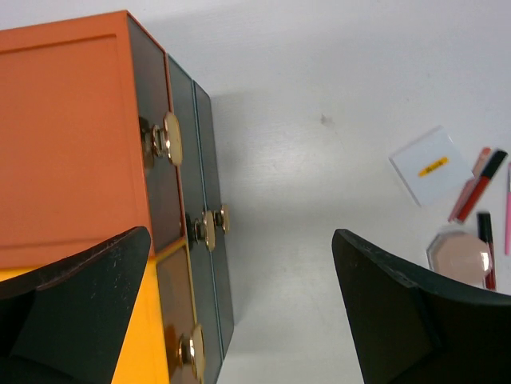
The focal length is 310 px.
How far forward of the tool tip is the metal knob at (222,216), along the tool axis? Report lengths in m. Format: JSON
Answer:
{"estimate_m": 0.145}
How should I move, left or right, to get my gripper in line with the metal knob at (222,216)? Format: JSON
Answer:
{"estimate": "left"}
